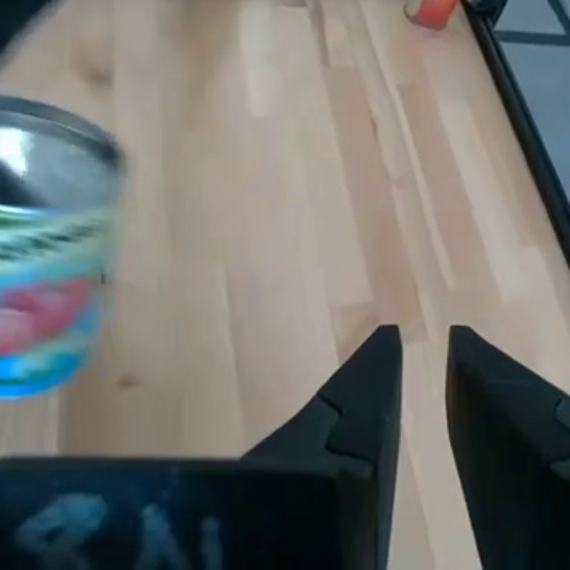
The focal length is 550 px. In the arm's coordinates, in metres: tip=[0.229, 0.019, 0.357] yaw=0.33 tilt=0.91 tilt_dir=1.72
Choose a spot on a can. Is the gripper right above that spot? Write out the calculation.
Can: at (7, 261)
Going straight down, the gripper lands at: (272, 528)
Gap right in the image ≈ -0.117 m
Gap up in the image ≈ 0.055 m
Image right, in the arm's axes = (cos(yaw), sin(yaw)) = (cos(0.33), sin(0.33)) = (0.946, 0.324)
Image up, in the arm's axes = (-sin(yaw), cos(yaw)) = (-0.324, 0.946)
Move = gap right × image right + gap up × image up = -0.117 × (0.946, 0.324) + 0.055 × (-0.324, 0.946) = (-0.129, 0.014) m
Target = tip + move = (0.229, 0.019) + (-0.129, 0.014) = (0.100, 0.033) m
Length of the move = √((-0.129)² + 0.014²) = 0.130 m
Lined up (within 0.02 m)? 0.130 ≥ 0.02, so no
